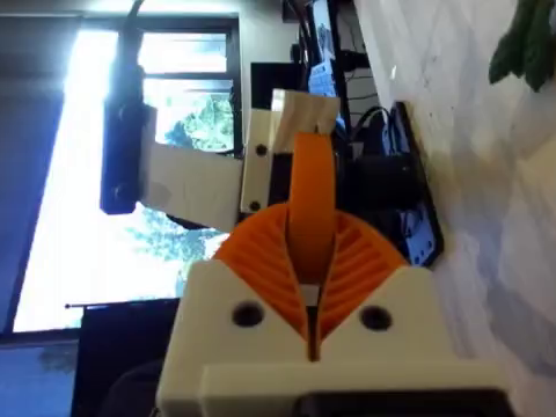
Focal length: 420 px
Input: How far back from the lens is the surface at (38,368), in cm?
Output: 167.3
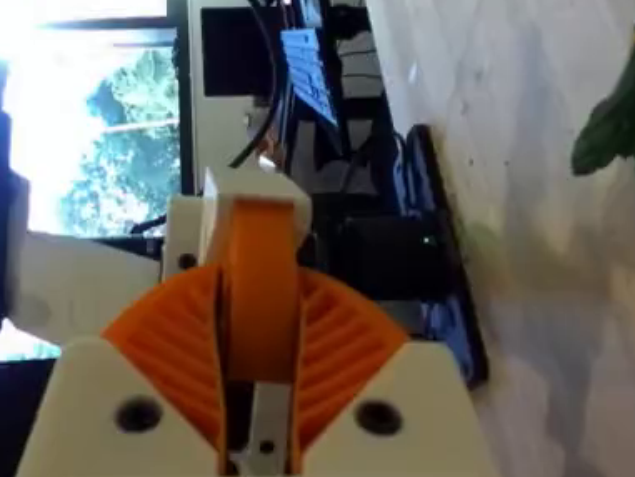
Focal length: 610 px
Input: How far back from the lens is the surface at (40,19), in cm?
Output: 205.6
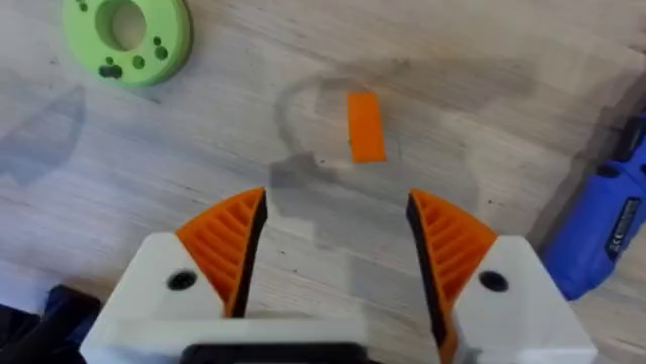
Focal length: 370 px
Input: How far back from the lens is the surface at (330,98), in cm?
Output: 29.4
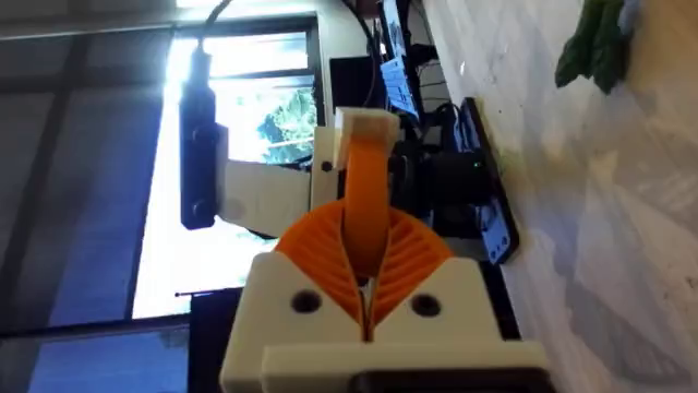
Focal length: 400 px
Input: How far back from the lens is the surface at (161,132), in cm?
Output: 204.3
